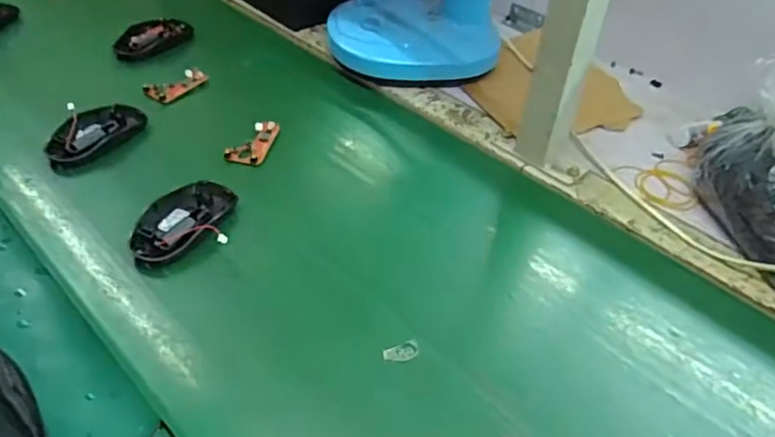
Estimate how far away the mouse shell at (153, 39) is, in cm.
76.5
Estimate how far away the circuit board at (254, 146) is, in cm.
62.3
